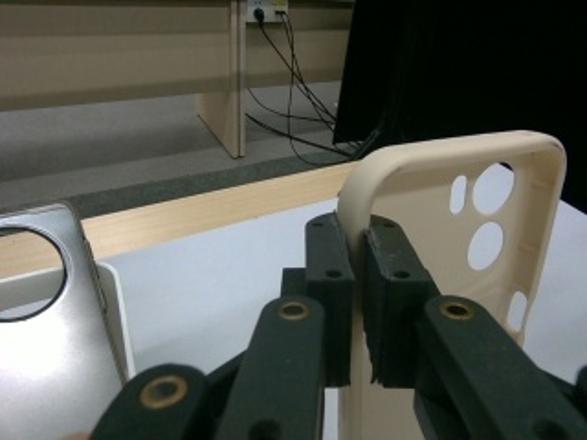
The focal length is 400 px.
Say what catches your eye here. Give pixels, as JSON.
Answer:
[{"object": "case", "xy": [459, 200]}]

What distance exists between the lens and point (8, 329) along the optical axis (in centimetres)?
22.7

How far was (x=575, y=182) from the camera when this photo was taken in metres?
1.014

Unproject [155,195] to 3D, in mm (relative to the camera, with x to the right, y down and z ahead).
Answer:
(-555, -100, 1637)

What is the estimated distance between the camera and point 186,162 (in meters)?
1.849

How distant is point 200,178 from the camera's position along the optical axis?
1.753 metres

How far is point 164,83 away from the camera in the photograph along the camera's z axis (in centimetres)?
158.5

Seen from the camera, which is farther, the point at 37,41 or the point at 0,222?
the point at 37,41

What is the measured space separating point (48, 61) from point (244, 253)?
1.363 m

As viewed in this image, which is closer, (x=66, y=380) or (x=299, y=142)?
(x=66, y=380)

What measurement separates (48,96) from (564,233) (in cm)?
160.6

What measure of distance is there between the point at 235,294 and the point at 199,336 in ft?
0.173

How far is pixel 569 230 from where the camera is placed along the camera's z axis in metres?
0.471

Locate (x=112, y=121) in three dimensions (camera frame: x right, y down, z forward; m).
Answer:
(-0.944, -0.515, 2.138)

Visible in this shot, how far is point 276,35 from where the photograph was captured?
63.52 inches

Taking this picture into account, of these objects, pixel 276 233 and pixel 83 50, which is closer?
pixel 276 233

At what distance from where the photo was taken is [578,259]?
0.429 meters

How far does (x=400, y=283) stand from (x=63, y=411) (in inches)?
9.50
